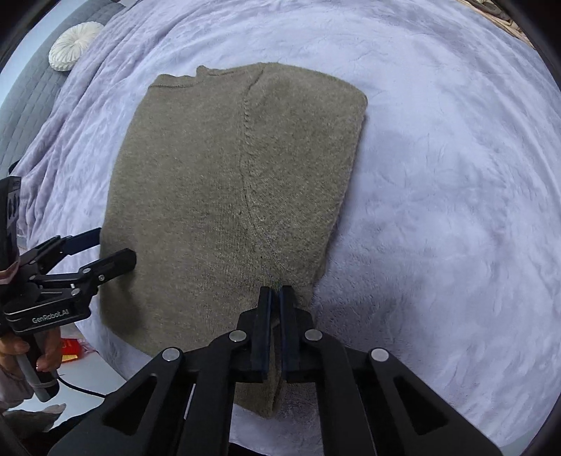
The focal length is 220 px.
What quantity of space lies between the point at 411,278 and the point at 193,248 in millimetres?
142

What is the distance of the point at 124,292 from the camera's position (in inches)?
6.10

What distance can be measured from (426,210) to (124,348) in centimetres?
32.3

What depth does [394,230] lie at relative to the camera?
0.117 metres

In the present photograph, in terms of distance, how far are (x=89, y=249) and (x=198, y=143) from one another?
0.258 meters

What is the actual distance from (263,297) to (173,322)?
0.285 feet

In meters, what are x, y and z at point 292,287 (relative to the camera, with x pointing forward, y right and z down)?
(0.114, 0.010, 0.026)

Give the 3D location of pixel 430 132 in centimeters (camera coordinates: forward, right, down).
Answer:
(11.6, 11.9, -8.1)

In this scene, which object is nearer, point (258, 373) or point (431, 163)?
point (258, 373)

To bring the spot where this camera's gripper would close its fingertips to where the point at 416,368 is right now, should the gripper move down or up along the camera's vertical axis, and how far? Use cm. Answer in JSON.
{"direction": "down", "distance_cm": 4.9}

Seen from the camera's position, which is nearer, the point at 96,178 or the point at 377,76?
the point at 377,76

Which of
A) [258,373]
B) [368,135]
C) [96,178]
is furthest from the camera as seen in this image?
[96,178]

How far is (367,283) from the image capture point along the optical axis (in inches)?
4.72

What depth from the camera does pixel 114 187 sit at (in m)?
0.160

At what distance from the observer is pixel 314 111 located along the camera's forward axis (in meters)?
0.121

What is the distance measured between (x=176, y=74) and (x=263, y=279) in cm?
33.2

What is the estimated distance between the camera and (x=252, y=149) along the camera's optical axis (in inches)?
5.02

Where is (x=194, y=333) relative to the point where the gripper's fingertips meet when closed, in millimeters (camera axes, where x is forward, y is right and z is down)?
(9, -59, 33)

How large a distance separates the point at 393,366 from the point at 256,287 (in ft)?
0.292

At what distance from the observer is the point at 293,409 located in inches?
4.70

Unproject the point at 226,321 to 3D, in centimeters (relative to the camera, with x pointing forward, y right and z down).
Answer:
(13.3, -3.2, 5.4)

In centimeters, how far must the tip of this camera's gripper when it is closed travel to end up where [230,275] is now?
3.1

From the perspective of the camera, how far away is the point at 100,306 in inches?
6.59

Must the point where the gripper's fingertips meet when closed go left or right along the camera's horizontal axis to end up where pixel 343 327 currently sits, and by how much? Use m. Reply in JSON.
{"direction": "right", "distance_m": 0.041}

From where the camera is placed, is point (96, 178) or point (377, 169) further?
point (96, 178)

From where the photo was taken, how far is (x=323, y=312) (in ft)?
0.414

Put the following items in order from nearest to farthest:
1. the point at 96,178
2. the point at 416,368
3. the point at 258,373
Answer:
1. the point at 258,373
2. the point at 416,368
3. the point at 96,178
